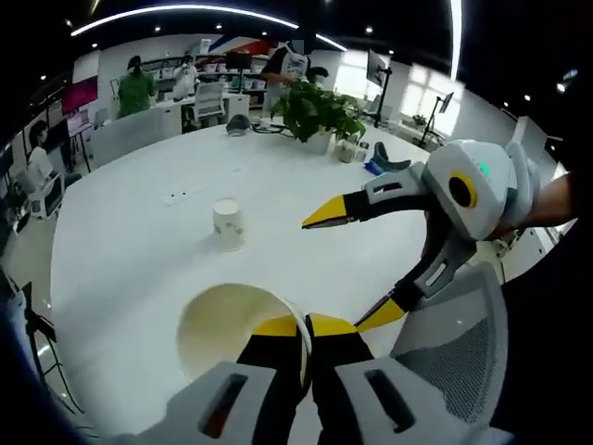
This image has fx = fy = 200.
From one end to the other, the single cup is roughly 10 cm.
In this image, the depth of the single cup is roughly 33 cm.
